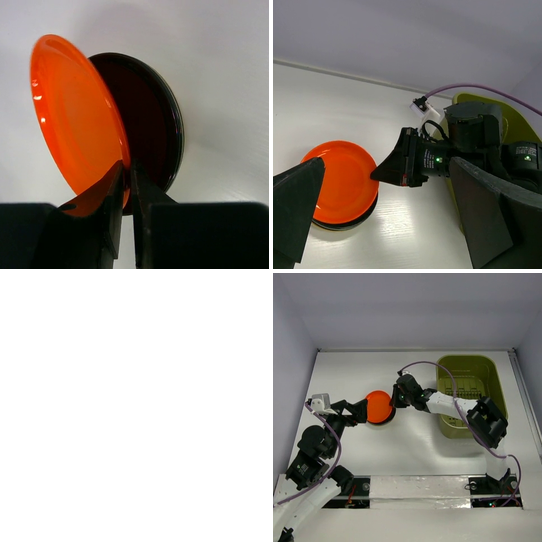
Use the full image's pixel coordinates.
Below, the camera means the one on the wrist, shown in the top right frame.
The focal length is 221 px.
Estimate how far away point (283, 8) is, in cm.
54.5
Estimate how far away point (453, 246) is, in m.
0.478
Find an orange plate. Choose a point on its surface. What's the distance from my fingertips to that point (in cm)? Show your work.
Where the fingertips would meet: pixel (385, 160), depth ≈ 14.9 cm
Orange plate: pixel (341, 180), depth ≈ 42.4 cm
Ahead = object depth − fingertip depth = 42.4 − 14.9 = 27.5 cm
Right of the fingertips ≈ -9.6 cm
Down from the fingertips ≈ 6.7 cm
Distance = √(ahead² + right² + down²) = √(27.5² + (-9.6)² + 6.7²) = 29.9 cm
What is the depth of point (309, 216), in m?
0.124
